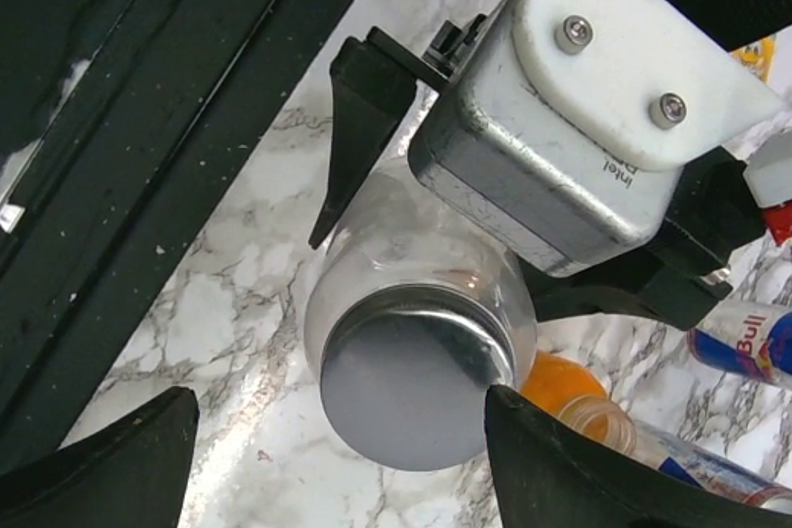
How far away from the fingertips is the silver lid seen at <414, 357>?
I estimate 2.2 cm.
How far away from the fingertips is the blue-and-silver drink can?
I estimate 34.0 cm.
